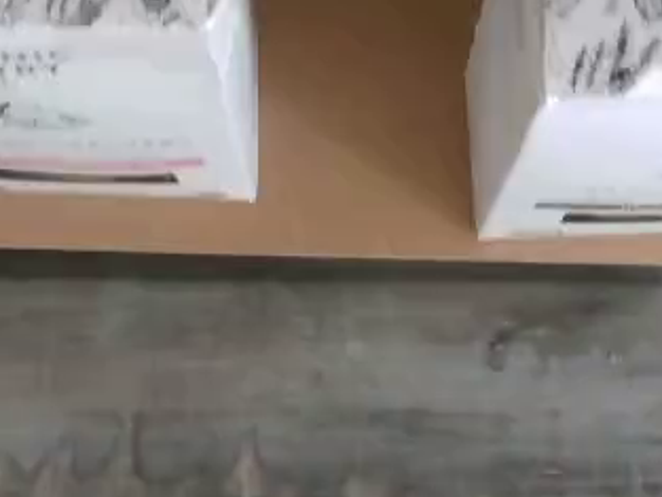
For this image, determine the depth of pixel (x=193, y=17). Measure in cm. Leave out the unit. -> 29.9
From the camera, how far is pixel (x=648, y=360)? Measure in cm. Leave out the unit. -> 53.6
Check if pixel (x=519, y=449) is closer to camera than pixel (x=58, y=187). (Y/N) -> N
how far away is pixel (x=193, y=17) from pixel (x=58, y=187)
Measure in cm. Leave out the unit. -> 17.5
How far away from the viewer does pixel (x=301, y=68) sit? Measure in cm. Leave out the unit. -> 48.6
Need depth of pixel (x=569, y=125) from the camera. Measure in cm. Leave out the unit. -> 31.5
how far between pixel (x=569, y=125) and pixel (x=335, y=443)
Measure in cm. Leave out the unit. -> 24.7
